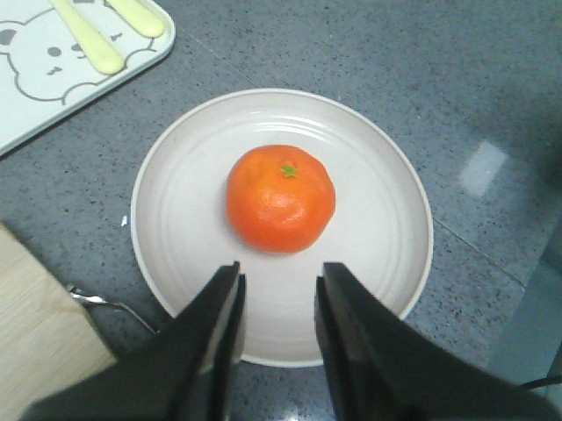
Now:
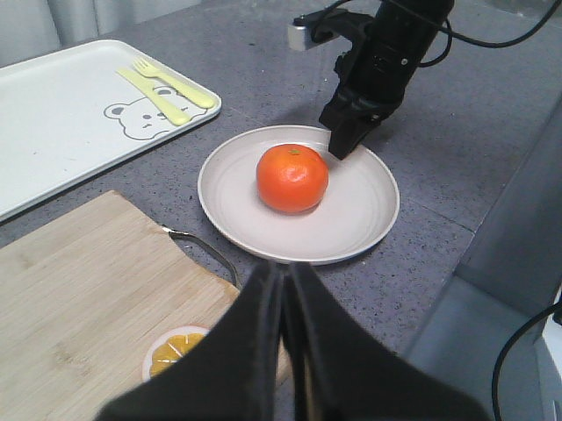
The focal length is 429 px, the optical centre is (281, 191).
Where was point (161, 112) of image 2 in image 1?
[77, 43]
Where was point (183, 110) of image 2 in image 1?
[113, 38]
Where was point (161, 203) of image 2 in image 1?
[76, 232]
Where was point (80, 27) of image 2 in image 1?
out of view
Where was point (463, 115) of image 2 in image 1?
[524, 67]
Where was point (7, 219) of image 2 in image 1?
out of view
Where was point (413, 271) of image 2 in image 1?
hidden
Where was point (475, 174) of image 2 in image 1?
[533, 180]
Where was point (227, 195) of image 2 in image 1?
[181, 217]
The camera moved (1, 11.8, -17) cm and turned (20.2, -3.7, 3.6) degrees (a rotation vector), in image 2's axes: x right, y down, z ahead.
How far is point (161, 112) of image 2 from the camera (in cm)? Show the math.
In image 1: (77, 43)
Lens distortion: small
Without the rotation = (77, 43) rotated by (-20.2, 3.7, -3.6) degrees = (116, 213)
Disparity in y = 213 − 112 = 101 px
Pixels from centre = 213 − 191 = 22 px
Depth = (focal length × move down − pixels from centre × move ahead) ÷ disparity = (429 × 11.8 − 22 × (-17)) ÷ 101 = (5062.2 − (-374)) ÷ 101 = 5436.2 ÷ 101 = 53.8 cm
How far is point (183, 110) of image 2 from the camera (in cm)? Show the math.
In image 1: (113, 38)
Lens distortion: small
Without the rotation = (113, 38) rotated by (-20.2, 3.7, -3.6) degrees = (148, 206)
Disparity in y = 206 − 110 = 96 px
Pixels from centre = 206 − 191 = 15 px
Depth = (focal length × move down − pixels from centre × move ahead) ÷ disparity = (429 × 11.8 − 15 × (-17)) ÷ 96 = (5062.2 − (-255)) ÷ 96 = 5317.2 ÷ 96 = 55.4 cm
